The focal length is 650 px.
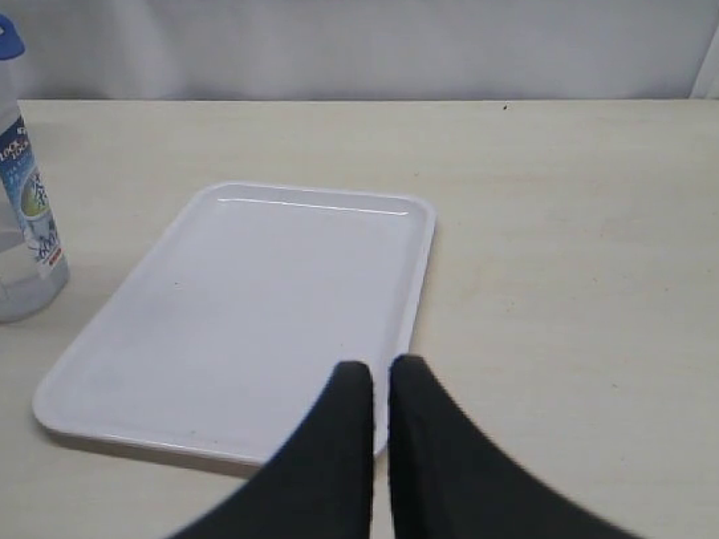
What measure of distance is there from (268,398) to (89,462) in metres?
0.095

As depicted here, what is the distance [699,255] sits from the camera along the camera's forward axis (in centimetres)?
46.6

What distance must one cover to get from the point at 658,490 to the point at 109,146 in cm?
54.5

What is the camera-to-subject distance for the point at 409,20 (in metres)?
0.661

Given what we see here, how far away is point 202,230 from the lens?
0.504 m

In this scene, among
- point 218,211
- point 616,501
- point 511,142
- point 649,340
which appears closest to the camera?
point 616,501

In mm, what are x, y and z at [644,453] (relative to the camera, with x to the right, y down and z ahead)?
(142, 91, 332)

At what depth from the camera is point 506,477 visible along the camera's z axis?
0.249 ft

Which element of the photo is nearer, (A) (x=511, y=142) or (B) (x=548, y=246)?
(B) (x=548, y=246)

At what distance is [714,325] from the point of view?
1.337ft

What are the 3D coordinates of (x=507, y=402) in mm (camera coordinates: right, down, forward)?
(80, 73, 360)

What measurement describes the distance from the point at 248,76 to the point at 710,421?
558 millimetres

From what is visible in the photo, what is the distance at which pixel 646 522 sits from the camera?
0.303 metres

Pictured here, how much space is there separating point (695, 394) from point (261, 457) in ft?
0.773

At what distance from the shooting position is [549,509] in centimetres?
6.8

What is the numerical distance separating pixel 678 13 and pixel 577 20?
0.310 feet

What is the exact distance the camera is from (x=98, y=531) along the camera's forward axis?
0.303 m

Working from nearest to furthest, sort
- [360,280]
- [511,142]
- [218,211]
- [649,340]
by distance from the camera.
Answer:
[649,340] < [360,280] < [218,211] < [511,142]

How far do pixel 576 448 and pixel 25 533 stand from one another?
0.871 feet

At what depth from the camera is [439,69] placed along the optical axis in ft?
2.277

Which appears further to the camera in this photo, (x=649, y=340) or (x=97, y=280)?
(x=97, y=280)

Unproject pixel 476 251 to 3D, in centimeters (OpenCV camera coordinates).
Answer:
(8.5, -1.3, 47.6)
